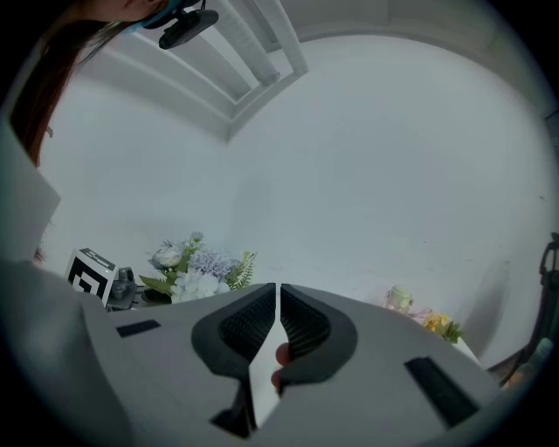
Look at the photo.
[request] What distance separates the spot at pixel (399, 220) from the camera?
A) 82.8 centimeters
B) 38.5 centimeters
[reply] B
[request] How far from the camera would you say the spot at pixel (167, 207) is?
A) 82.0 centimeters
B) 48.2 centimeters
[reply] B
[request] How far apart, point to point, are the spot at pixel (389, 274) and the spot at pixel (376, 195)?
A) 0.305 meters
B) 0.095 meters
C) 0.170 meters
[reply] A
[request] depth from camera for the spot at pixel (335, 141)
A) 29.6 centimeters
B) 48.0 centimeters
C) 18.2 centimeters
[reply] B
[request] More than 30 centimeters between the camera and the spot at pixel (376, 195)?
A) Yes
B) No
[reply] A
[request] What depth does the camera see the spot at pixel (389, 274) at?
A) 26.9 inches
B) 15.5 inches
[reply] B
